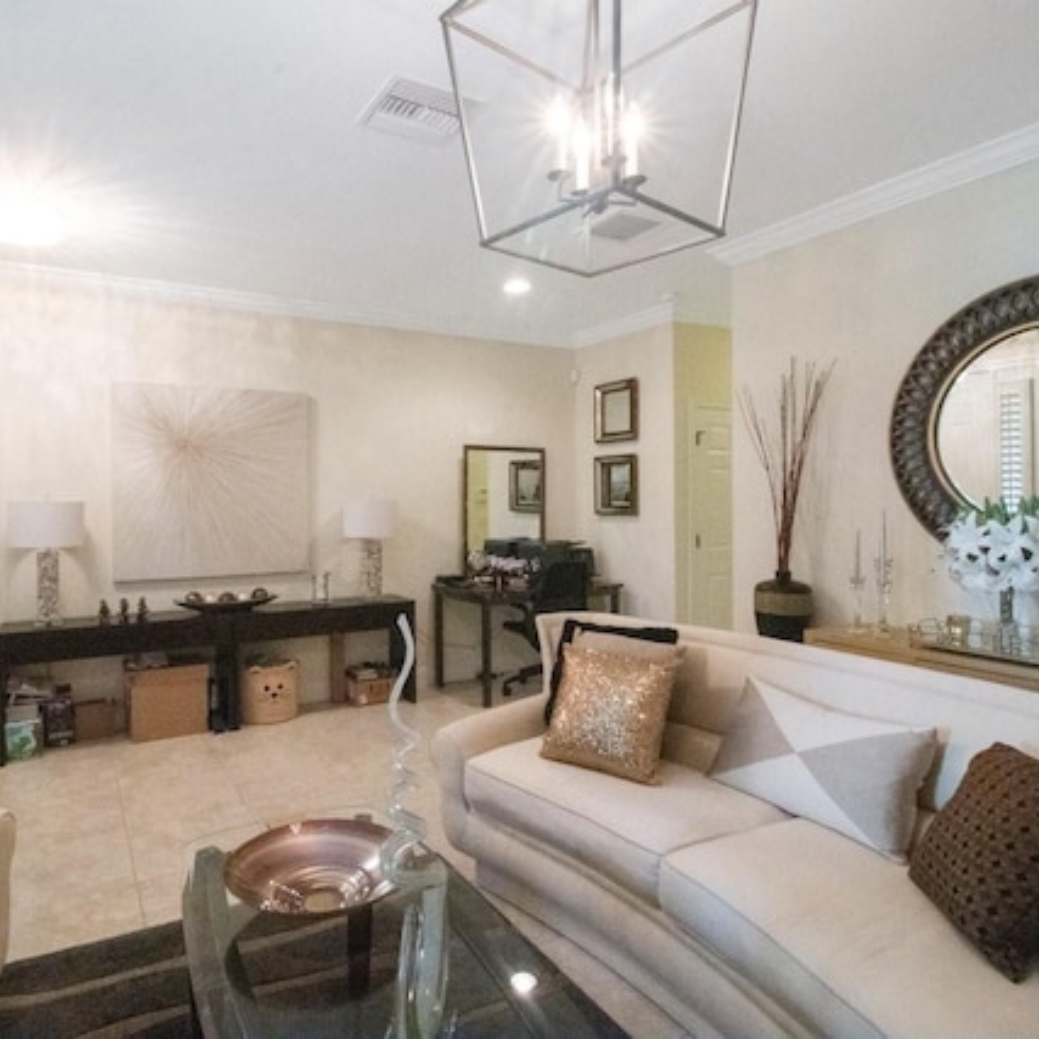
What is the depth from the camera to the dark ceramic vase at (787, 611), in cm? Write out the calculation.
Edge pixels: (784, 571), (784, 640)
Physical size across the line of sight ≈ 32.7 cm
Apparent size = 640 − 571 = 69 px
Focal length ≈ 710 px
Depth = focal length × physical size ÷ apparent size = 710 × 32.7 ÷ 69 = 336.5 cm
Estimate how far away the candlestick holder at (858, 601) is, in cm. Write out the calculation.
Edge pixels: (857, 567), (855, 628)
Physical size across the line of sight ≈ 27.4 cm
Apparent size = √((857 − 855)² + (628 − 567)²) = 61 px
Depth = focal length × physical size ÷ apparent size = 710 × 27.4 ÷ 61 = 318.9 cm
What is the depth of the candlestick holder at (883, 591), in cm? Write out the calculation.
Edge pixels: (884, 552), (884, 630)
Physical size across the line of sight ≈ 33.8 cm
Apparent size = 630 − 552 = 78 px
Depth = focal length × physical size ÷ apparent size = 710 × 33.8 ÷ 78 = 307.7 cm
